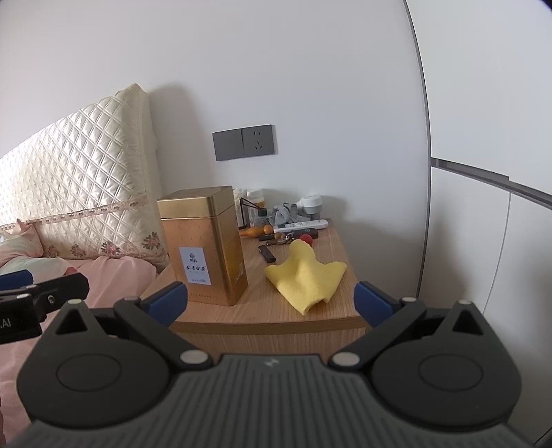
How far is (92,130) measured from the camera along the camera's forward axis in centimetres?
58.2

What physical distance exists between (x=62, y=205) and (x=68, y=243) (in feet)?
0.429

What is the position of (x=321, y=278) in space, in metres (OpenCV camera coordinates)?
(0.079, 0.086, 0.386)

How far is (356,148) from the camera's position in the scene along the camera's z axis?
67.9 centimetres

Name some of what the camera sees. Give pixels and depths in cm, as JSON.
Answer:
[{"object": "crumpled yellow cloth", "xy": [305, 276], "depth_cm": 39.0}]

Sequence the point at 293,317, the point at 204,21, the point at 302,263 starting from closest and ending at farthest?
the point at 293,317 < the point at 302,263 < the point at 204,21

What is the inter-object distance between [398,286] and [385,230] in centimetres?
22.6

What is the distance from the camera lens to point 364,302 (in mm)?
111

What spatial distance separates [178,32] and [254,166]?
49.1 cm

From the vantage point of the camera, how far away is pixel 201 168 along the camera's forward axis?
0.726 m

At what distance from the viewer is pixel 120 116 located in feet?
1.914

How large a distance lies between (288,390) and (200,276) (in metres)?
0.356

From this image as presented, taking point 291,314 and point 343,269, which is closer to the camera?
point 291,314

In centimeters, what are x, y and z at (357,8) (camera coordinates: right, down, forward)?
(25.6, -62.5, 53.0)

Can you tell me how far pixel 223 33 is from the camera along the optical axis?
0.591 meters

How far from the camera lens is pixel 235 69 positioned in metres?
0.629

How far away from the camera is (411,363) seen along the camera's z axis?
50 mm

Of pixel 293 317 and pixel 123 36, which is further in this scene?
pixel 123 36
